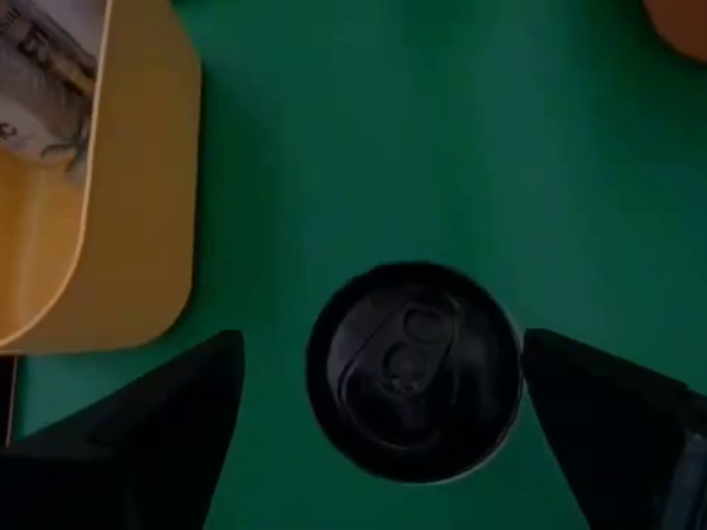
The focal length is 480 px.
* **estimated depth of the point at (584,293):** 9.8 in.
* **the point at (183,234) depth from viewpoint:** 11.3 in.
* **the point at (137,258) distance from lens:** 9.4 in.
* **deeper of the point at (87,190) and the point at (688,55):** The point at (688,55).
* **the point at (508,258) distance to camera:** 10.3 in.
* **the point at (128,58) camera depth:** 9.6 in.
